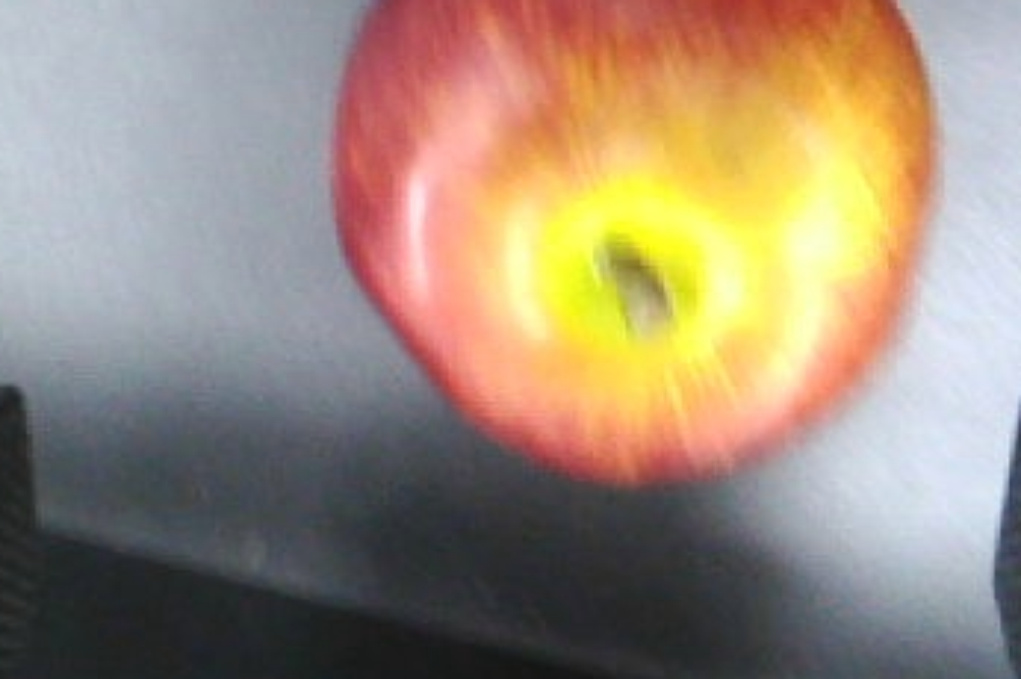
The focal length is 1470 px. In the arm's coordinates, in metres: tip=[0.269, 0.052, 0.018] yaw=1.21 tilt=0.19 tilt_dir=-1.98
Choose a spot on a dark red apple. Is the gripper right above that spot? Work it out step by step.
Dark red apple: at (638, 160)
Going straight down, the gripper lands at: (600, 314)
Gap right in the image ≈ 0.002 m
Gap up in the image ≈ 0.017 m
Image right, in the arm's axes = (cos(yaw), sin(yaw)) = (cos(1.21), sin(1.21)) = (0.353, 0.936)
Image up, in the arm's axes = (-sin(yaw), cos(yaw)) = (-0.936, 0.353)
Move = gap right * image right + gap up * image up = 0.002 * (0.353, 0.936) + 0.017 * (-0.936, 0.353) = (-0.015, 0.008) m
New position = tip + move = (0.269, 0.052) + (-0.015, 0.008) = (0.254, 0.060) m
Length of the move = sqrt((-0.015)^2 + 0.008^2) = 0.017 m
Lined up (within 0.02 m)? 0.017 < 0.02, so yes
